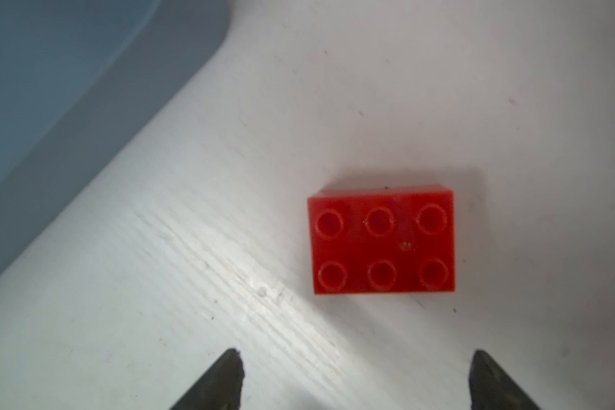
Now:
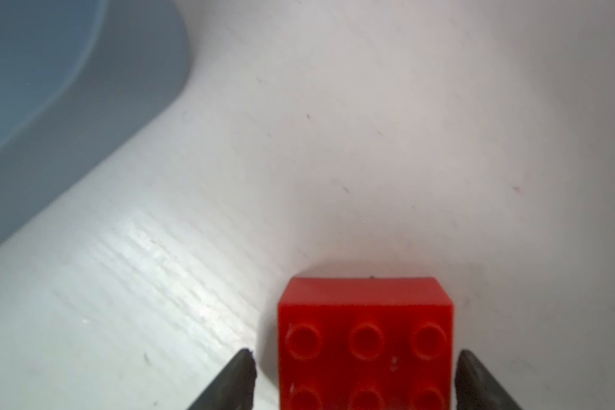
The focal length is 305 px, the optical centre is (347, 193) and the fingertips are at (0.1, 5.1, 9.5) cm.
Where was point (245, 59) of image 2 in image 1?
[274, 10]
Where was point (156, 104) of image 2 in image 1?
[205, 51]
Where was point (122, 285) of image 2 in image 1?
[186, 205]
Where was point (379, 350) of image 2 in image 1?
[390, 227]
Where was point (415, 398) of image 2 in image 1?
[423, 267]
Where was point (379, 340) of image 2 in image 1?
[390, 219]
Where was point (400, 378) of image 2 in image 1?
[410, 255]
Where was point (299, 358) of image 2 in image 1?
[326, 238]
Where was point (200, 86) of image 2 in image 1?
[238, 35]
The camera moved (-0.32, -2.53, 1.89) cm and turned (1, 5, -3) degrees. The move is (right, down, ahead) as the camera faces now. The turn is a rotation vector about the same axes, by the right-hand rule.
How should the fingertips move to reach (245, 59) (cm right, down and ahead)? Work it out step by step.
Match in image 1: (274, 10)
Lens distortion: small, but non-square pixels can throw off triangulation
Depth ≈ 9.2 cm
Right of the camera ≈ -3.1 cm
Down from the camera ≈ -3.8 cm
From the fingertips = (right, down, depth) - fingertips = (-3.1, -3.8, 9.2) - (0.1, 5.1, 9.5) = (-3.2, -8.9, -0.3) cm
Would closing now pinch that exact spot? no
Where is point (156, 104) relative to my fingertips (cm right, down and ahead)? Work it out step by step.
Match in image 1: (205, 51)
Lens distortion: small, but non-square pixels can throw off triangulation
Depth ≈ 8.8 cm
Right of the camera ≈ -5.5 cm
Down from the camera ≈ -2.4 cm
From the fingertips = (right, down, depth) - fingertips = (-5.5, -2.4, 8.8) - (0.1, 5.1, 9.5) = (-5.6, -7.5, -0.7) cm
Would closing now pinch that exact spot? no
